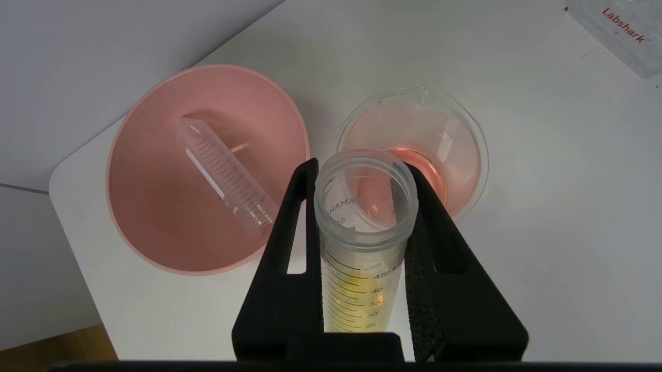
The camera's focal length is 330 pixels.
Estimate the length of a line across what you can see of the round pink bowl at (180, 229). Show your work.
Physical span ≈ 14.8 cm
Edge pixels: (153, 264), (251, 70)
Span in pixels = √((251 − 153)² + (264 − 70)²) = 217 px
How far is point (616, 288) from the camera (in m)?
0.241
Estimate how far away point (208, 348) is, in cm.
28.2
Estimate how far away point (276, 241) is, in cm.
9.0
